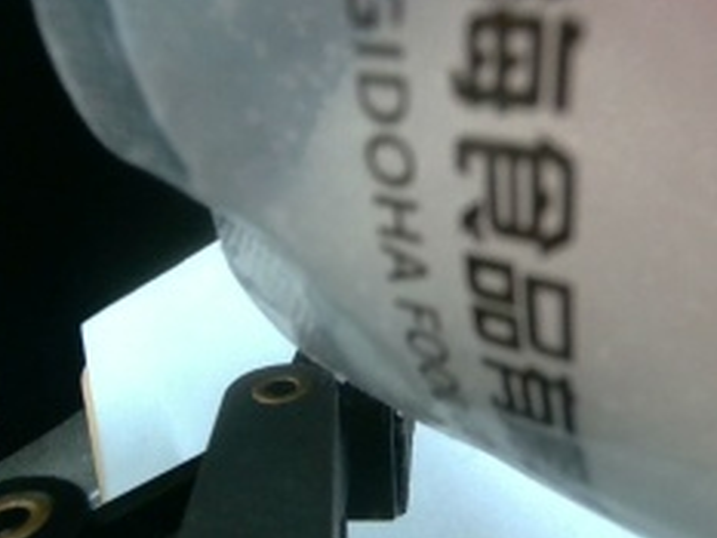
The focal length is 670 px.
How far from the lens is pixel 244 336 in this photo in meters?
0.339

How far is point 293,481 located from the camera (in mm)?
73

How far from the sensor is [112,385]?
1.173ft

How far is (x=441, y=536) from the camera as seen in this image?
221 millimetres

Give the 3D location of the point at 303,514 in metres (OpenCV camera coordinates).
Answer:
(-0.005, 0.024, 0.068)

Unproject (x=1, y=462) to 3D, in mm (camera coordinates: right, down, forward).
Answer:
(-594, 327, 1240)

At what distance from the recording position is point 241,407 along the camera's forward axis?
85 millimetres

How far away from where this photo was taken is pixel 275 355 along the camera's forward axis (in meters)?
0.318

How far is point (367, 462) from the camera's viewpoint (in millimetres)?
92

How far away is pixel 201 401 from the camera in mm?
319

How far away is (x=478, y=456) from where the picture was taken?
0.772 ft
